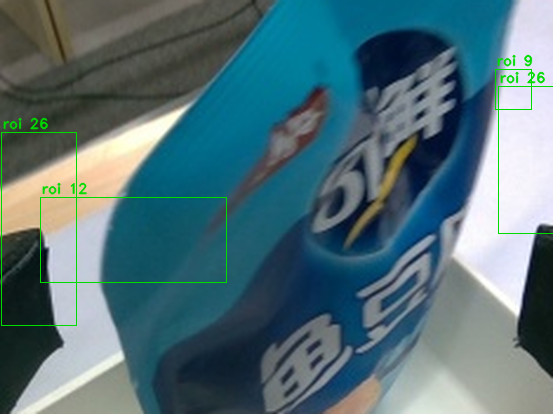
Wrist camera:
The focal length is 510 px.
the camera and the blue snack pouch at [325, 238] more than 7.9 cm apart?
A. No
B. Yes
B
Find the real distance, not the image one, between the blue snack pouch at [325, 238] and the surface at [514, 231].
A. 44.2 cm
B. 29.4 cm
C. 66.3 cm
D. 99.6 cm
B
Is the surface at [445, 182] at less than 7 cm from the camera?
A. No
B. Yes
A
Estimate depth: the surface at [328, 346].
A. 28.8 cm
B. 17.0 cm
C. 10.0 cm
B
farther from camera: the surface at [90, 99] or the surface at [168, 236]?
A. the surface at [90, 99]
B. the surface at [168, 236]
A
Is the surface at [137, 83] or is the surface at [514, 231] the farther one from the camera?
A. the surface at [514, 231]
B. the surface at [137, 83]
B
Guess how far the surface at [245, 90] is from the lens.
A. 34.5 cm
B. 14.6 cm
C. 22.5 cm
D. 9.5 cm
D
